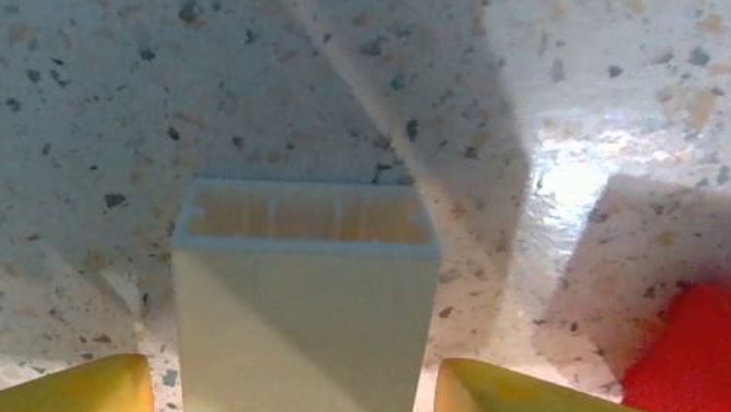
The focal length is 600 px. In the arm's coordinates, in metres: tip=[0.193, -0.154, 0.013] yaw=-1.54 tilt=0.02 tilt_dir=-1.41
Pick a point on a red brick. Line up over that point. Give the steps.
Red brick: pixel (714, 363)
Spot straight below the gripper: (291, 389)
Gap right in the image ~ 0.055 m
Gap up in the image ~ 0.014 m
Image right, in the arm's axes = (cos(yaw), sin(yaw)) = (cos(-1.54), sin(-1.54)) = (0.031, -1.000)
Image up, in the arm's axes = (-sin(yaw), cos(yaw)) = (1.000, 0.031)
Move = gap right * image right + gap up * image up = 0.055 * (0.031, -1.000) + 0.014 * (1.000, 0.031) = (0.016, -0.055) m
Target = tip + move = (0.193, -0.154) + (0.016, -0.055) = (0.209, -0.209) m
Length of the move = sqrt(0.016**2 + (-0.055)**2) = 0.057 m
Lined up already (within 0.02 m)? 0.057 >= 0.02, so no
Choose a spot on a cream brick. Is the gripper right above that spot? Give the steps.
Cream brick: pixel (303, 332)
Spot straight below the gripper: (291, 389)
Gap right in the image ~ 0.002 m
Gap up in the image ~ 0.020 m
Image right, in the arm's axes = (cos(yaw), sin(yaw)) = (cos(-1.54), sin(-1.54)) = (0.031, -1.000)
Image up, in the arm's axes = (-sin(yaw), cos(yaw)) = (1.000, 0.031)
Move = gap right * image right + gap up * image up = 0.002 * (0.031, -1.000) + 0.020 * (1.000, 0.031) = (0.020, -0.001) m
Target = tip + move = (0.193, -0.154) + (0.020, -0.001) = (0.213, -0.155) m
Length of the move = sqrt(0.020**2 + (-0.001)**2) = 0.02002 m
Lined up (within 0.02 m)? 0.02002 >= 0.02, so no
